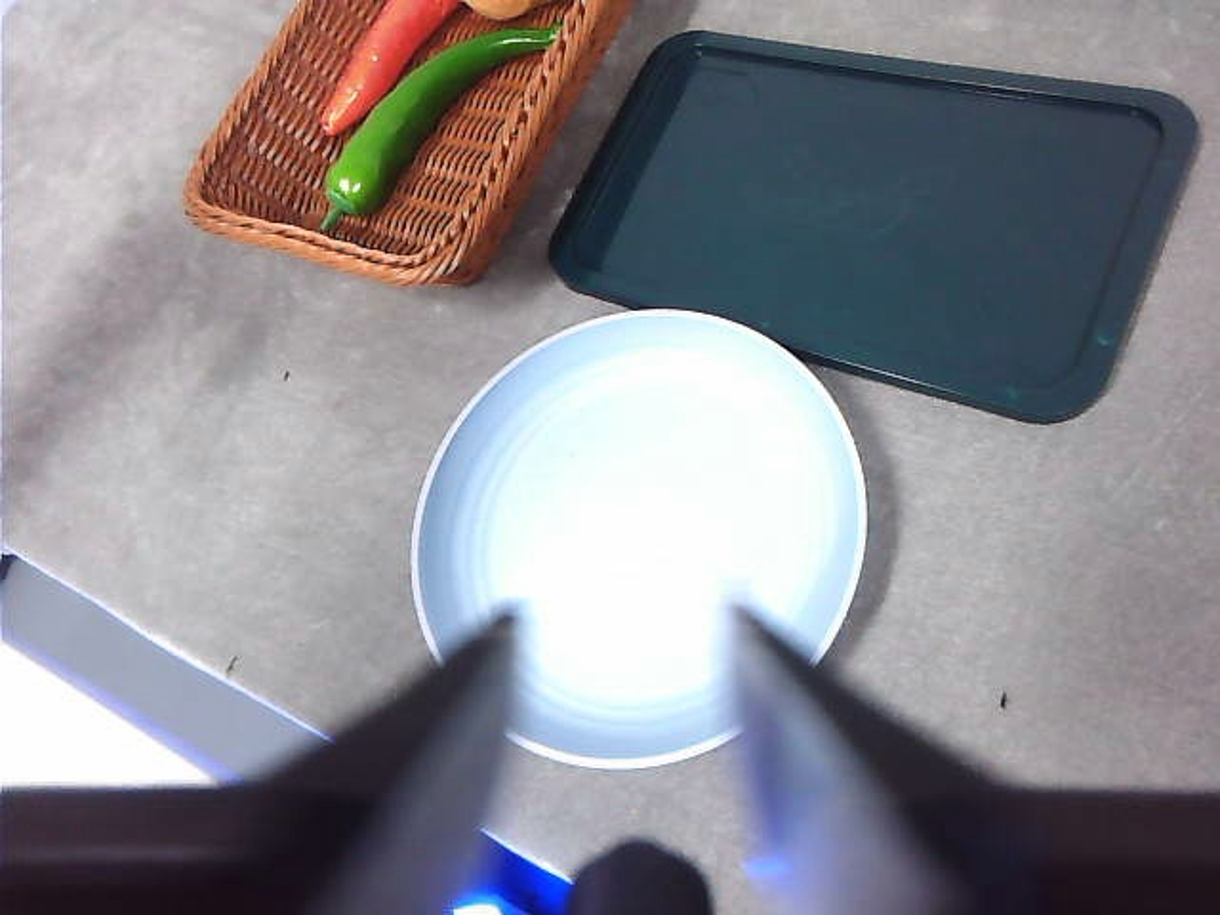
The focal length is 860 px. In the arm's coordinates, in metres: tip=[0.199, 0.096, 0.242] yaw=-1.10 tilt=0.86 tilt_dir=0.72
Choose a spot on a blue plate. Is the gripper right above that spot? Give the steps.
Blue plate: at (641, 534)
Spot straight below the gripper: (790, 798)
Offset right in the picture: about -0.056 m
Offset up in the picture: about 0.108 m
Picture right, in the arm's axes = (cos(yaw), sin(yaw)) = (cos(-1.10), sin(-1.10)) = (0.454, -0.891)
Picture up, in the arm's axes = (-sin(yaw), cos(yaw)) = (0.891, 0.454)
Move = offset right * picture right + offset up * picture up = -0.056 * (0.454, -0.891) + 0.108 * (0.891, 0.454) = (0.071, 0.099) m
New position = tip + move = (0.199, 0.096) + (0.071, 0.099) = (0.270, 0.195) m
Distance to move = sqrt(0.071^2 + 0.099^2) = 0.122 m
Lined up (within 0.02 m)? 0.122 >= 0.02, so no
